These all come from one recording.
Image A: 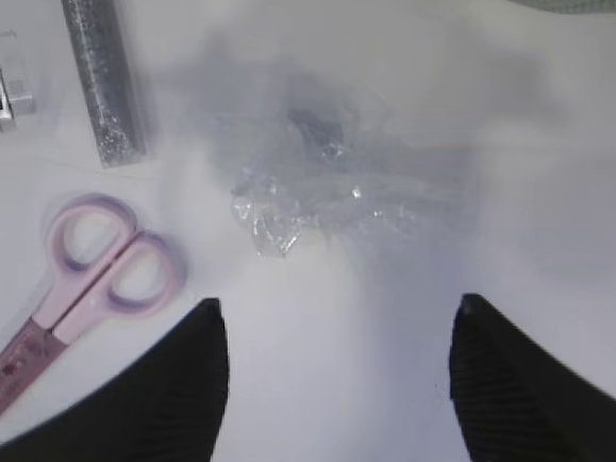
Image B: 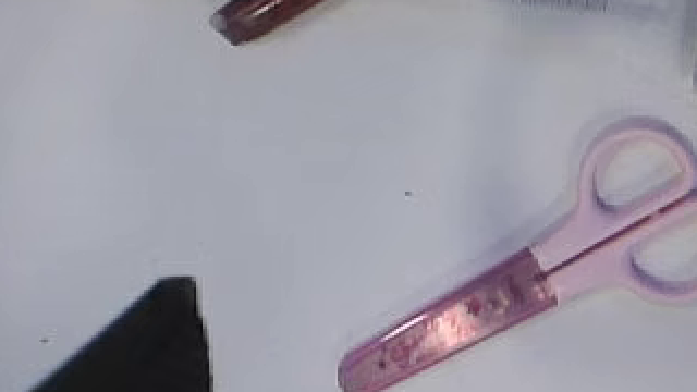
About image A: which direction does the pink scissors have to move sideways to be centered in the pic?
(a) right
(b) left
(a) right
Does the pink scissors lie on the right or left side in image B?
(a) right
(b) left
(a) right
